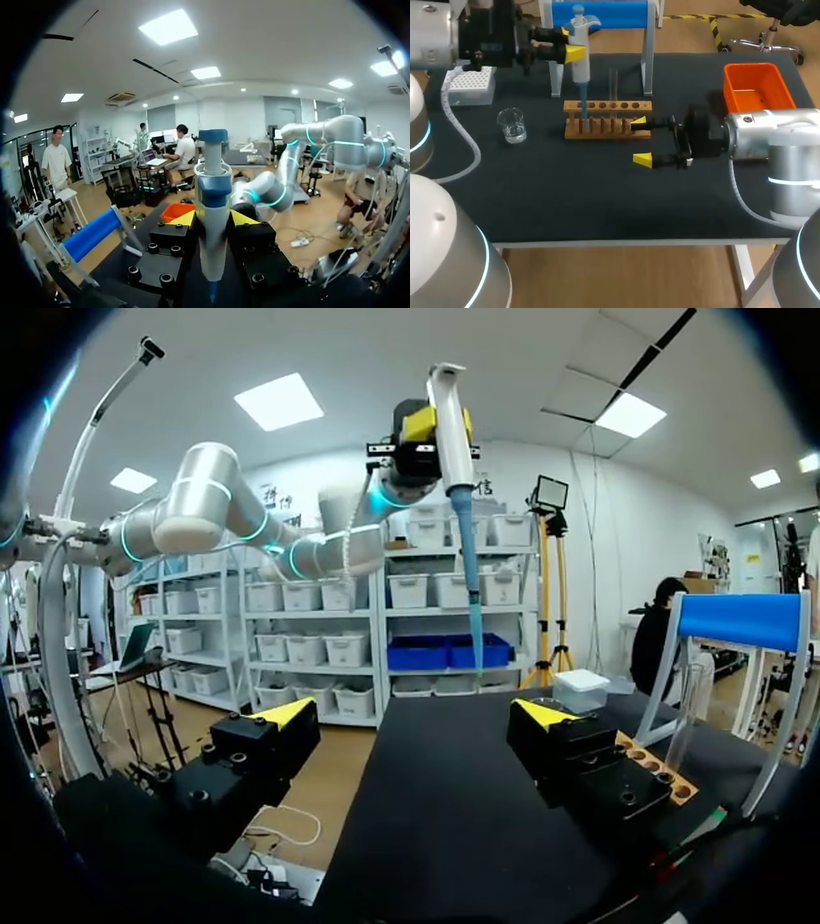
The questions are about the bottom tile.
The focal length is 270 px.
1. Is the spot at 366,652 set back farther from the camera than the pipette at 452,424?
yes
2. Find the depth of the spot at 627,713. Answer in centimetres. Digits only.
44
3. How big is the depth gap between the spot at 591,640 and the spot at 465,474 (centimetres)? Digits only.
210
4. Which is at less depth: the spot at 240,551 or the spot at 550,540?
spot at 240,551
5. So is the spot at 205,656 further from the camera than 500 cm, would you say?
no
